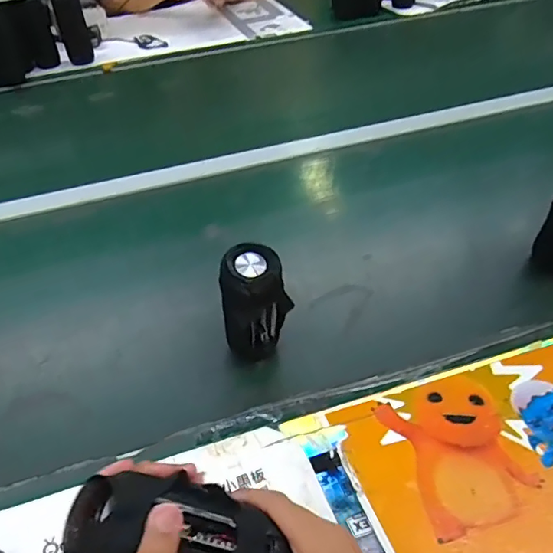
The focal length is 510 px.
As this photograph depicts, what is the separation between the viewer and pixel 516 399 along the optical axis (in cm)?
57.9

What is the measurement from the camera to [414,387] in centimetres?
58.7

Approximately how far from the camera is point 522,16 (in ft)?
4.825

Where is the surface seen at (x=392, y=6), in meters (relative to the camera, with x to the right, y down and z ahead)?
(0.326, -0.769, 1.583)

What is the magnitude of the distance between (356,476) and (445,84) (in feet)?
4.559

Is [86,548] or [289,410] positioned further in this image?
[289,410]

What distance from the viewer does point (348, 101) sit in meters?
1.607

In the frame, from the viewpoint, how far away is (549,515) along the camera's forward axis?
0.491m

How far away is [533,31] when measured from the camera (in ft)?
4.974

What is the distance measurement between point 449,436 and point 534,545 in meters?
0.119

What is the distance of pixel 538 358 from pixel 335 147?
21.10 inches

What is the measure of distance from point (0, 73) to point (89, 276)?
669 millimetres

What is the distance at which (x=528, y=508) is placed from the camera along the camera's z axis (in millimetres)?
493

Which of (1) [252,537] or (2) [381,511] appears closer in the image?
(1) [252,537]

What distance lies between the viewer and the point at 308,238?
83.3 centimetres

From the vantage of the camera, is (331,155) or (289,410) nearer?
(289,410)

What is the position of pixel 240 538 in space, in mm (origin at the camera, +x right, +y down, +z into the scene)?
(-25, 186, 348)

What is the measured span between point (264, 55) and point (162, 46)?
27.3 cm

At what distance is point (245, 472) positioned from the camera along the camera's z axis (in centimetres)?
51.0

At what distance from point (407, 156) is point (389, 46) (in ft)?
2.250

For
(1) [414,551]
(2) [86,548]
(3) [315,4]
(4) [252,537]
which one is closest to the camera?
(2) [86,548]

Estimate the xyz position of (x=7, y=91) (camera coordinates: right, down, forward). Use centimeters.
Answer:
(-61.8, -42.1, 116.3)

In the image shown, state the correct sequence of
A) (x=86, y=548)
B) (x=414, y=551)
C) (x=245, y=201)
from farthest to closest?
(x=245, y=201)
(x=414, y=551)
(x=86, y=548)
